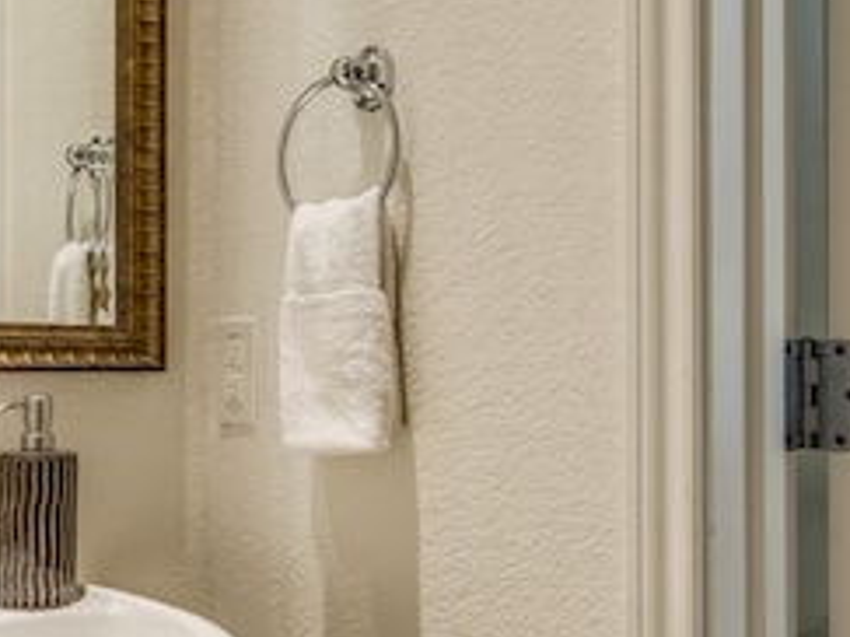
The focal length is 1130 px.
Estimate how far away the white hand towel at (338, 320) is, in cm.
106.4
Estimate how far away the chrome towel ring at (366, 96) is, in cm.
110.8
